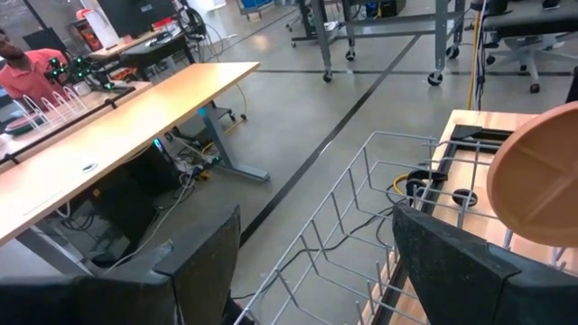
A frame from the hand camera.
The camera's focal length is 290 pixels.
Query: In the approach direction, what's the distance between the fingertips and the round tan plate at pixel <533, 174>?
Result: 22.8 cm
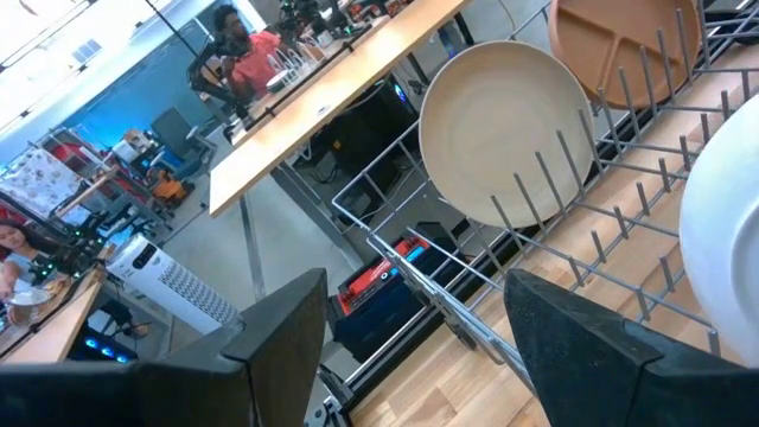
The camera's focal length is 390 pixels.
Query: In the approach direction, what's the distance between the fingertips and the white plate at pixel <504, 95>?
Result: 33.1 cm
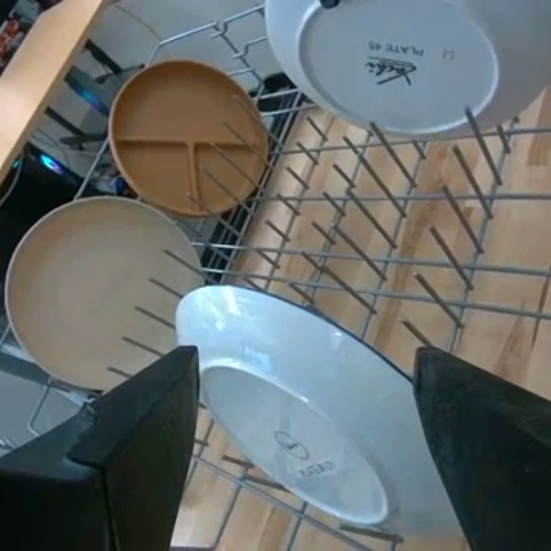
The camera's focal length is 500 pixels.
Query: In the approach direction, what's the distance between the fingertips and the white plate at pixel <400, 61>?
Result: 26.3 cm
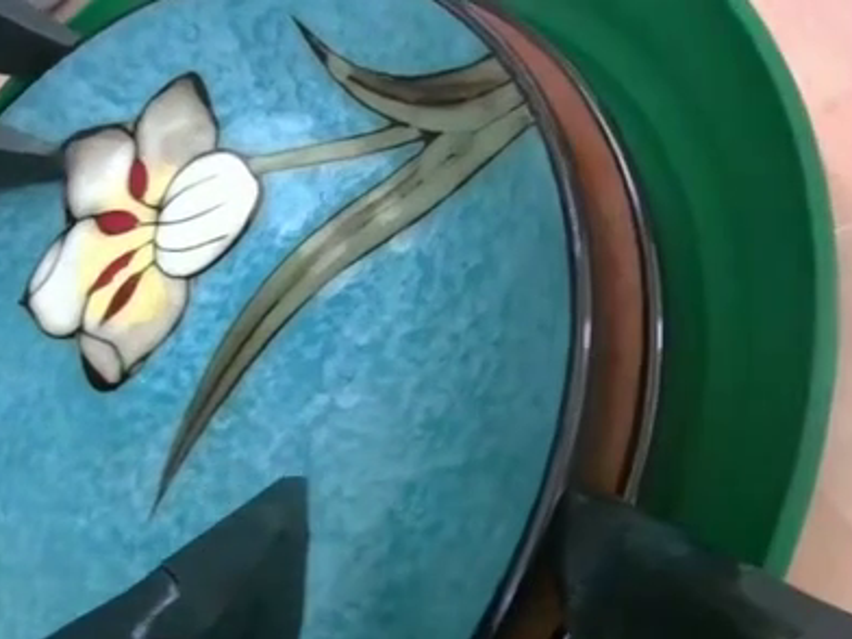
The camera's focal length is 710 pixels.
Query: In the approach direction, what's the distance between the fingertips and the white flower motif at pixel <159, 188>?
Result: 9.4 cm
